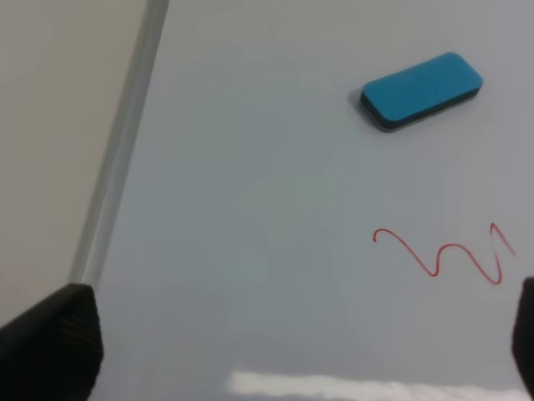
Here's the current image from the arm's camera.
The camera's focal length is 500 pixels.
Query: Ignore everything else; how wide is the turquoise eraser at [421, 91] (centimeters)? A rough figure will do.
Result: 5 centimeters
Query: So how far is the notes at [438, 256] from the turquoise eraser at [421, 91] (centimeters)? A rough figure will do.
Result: 16 centimeters
